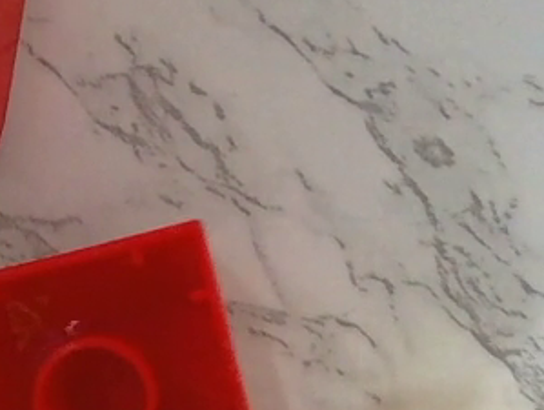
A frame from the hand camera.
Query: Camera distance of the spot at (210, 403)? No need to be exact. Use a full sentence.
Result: Relative to the camera, the spot at (210, 403) sits at a depth of 0.07 m.
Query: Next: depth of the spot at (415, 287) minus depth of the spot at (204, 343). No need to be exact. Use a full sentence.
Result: Taking the spot at (204, 343) as the reference, the spot at (415, 287) is farther away by 0.03 m.
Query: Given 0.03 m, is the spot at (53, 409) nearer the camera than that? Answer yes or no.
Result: No.
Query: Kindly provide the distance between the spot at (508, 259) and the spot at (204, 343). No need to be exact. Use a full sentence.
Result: The estimated distance from the spot at (204, 343) to the spot at (508, 259) is 0.05 m.
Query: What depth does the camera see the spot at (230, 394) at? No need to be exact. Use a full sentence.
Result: In camera coordinates, the spot at (230, 394) has a depth of 0.07 m.
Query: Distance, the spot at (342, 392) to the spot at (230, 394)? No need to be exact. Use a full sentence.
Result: Taking depth into account, the spot at (342, 392) and the spot at (230, 394) are 0.03 m apart.
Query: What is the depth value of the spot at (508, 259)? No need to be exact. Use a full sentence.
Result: The estimated depth of the spot at (508, 259) from the camera is 0.10 m.
